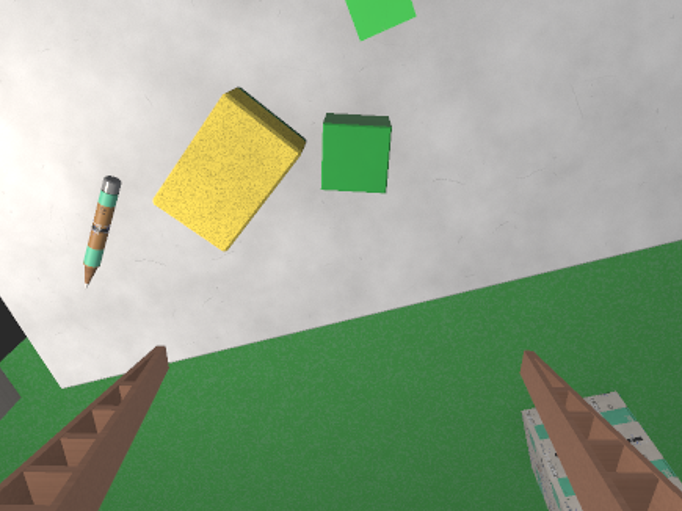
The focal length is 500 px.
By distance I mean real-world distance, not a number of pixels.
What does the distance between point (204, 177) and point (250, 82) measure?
0.07 metres

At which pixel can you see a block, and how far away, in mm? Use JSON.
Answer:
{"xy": [355, 152], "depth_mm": 319}

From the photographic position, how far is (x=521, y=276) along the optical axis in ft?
1.31

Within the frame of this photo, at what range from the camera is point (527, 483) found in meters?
1.62

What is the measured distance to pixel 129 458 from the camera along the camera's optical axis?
5.318 feet

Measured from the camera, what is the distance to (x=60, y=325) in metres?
0.43

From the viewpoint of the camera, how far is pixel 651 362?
1.41m

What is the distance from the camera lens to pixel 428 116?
35.0cm

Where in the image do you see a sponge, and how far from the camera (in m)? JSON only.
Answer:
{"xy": [229, 168], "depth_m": 0.329}

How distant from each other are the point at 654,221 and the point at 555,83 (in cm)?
13.6

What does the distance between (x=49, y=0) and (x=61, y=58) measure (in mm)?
35

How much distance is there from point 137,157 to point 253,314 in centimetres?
15.1

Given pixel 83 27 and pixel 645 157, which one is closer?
pixel 83 27

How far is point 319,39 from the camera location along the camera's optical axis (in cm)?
33.2

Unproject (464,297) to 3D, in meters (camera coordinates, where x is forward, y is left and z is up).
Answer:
(1.340, -0.334, -0.112)

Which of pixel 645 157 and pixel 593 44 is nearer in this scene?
pixel 593 44

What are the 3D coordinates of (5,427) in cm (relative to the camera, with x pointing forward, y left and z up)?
(158.0, 104.9, -53.7)

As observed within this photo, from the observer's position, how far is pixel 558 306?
134.3cm

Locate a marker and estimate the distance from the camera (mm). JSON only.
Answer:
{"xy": [101, 226], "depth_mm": 380}
